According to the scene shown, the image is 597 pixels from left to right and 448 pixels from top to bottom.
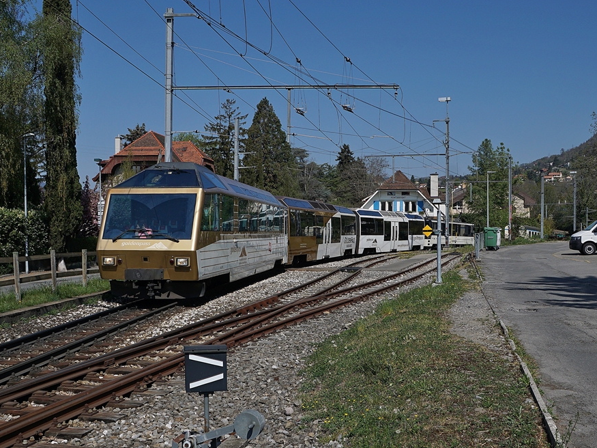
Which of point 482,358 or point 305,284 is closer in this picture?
point 482,358

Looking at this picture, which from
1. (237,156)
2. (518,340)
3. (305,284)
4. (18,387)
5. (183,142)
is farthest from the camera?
(183,142)

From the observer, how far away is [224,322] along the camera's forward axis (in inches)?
498

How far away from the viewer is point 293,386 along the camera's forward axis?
328 inches

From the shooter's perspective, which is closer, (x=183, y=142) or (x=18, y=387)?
(x=18, y=387)

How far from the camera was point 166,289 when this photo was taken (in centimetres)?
1460

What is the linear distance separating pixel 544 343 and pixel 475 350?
1.43m

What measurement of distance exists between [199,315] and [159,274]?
52.0 inches

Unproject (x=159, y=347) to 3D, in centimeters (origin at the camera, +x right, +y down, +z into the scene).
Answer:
(-234, 208, 1031)

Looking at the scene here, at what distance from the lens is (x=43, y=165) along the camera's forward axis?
3946 centimetres

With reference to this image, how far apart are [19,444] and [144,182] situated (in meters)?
9.57

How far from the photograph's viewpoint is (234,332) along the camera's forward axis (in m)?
11.6

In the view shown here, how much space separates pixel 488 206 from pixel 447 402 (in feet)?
200

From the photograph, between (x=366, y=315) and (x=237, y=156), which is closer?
(x=366, y=315)

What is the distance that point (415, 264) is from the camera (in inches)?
1153

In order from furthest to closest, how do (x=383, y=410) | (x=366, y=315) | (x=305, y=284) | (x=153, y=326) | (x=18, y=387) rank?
(x=305, y=284) > (x=366, y=315) > (x=153, y=326) > (x=18, y=387) > (x=383, y=410)

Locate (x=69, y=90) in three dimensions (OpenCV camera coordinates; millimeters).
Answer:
(-11400, -6659, 30689)

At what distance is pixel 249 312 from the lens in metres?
14.6

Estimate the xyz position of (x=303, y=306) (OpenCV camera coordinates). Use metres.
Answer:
(0.13, 2.18, 15.93)

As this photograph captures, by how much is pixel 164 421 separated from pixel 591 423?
4421mm

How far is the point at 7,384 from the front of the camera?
8.21 meters

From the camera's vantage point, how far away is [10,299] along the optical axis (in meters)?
14.4

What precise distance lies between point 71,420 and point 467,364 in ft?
16.2
